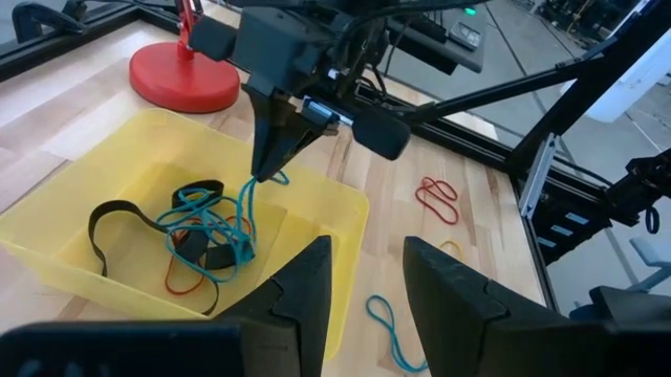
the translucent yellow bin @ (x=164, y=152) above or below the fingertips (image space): Above.
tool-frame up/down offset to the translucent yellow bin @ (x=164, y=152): Down 3.3 cm.
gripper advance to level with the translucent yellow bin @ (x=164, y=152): 27.7 cm.
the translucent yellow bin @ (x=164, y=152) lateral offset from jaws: Left 20.9 cm.
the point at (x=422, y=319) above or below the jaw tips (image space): Below.
